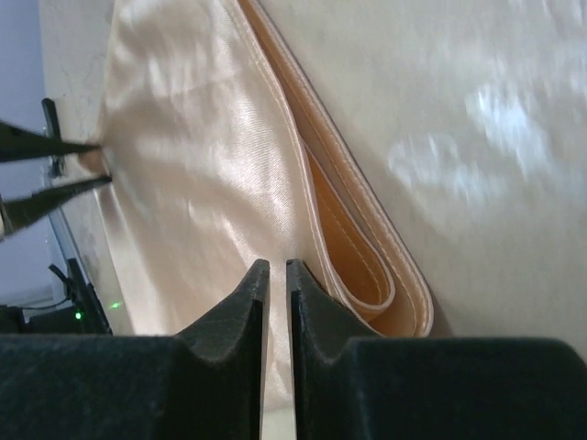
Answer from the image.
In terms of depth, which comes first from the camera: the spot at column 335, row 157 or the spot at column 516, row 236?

the spot at column 516, row 236

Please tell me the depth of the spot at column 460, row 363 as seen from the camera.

3.3 cm

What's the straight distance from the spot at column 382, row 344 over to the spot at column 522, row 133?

7.3 cm

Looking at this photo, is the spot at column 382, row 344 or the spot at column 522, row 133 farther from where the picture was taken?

the spot at column 522, row 133

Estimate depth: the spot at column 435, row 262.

10.8 cm

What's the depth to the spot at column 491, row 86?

9.0 cm

